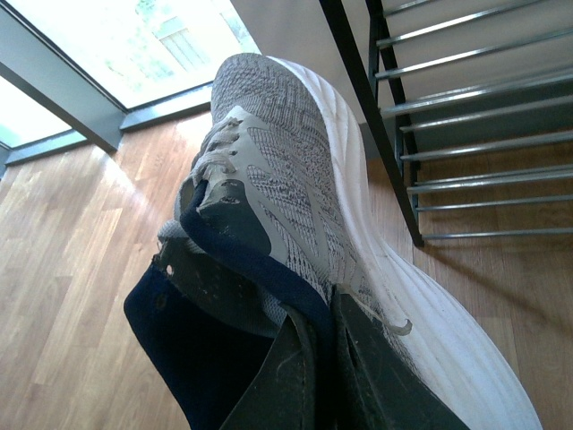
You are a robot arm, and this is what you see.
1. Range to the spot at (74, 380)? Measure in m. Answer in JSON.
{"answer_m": 0.961}
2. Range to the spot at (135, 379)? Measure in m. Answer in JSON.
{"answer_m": 0.865}
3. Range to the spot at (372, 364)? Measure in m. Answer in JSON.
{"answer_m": 0.068}
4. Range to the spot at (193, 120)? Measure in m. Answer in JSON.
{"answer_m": 1.296}
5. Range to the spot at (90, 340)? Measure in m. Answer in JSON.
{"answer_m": 1.012}
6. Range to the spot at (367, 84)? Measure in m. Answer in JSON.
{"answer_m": 0.356}
